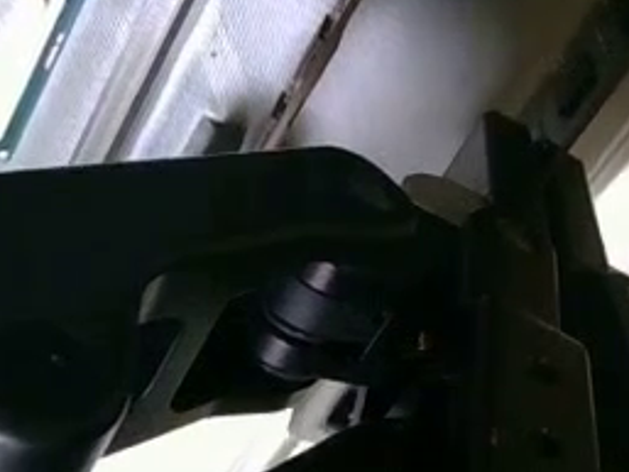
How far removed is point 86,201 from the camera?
0.299 ft

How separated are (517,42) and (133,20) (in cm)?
6.0

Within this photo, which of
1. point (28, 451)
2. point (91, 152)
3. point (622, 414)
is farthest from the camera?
point (91, 152)

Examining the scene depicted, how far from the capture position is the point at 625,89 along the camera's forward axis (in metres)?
0.160

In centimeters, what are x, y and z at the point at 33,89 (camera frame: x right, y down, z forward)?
(-4.3, -2.3, 16.0)

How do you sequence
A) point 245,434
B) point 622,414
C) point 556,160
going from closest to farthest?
point 622,414
point 556,160
point 245,434

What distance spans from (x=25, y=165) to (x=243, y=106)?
37mm

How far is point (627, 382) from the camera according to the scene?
99mm

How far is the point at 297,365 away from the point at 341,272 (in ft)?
0.037

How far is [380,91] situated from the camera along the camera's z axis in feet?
0.530

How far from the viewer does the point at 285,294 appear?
0.106 m

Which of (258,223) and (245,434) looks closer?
(258,223)

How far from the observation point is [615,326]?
0.349ft

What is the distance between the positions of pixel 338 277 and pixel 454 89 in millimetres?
64

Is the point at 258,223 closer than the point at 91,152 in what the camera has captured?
Yes

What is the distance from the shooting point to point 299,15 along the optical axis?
0.157 meters

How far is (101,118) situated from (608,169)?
85mm

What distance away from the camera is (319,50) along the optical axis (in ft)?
0.524

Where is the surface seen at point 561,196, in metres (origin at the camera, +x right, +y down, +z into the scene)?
(0.033, -0.005, 0.128)

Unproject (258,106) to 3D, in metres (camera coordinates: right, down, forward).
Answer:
(-0.009, -0.022, 0.166)

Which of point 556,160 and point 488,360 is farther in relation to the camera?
point 556,160

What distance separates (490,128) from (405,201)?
1.59 inches

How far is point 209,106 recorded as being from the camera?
166 mm
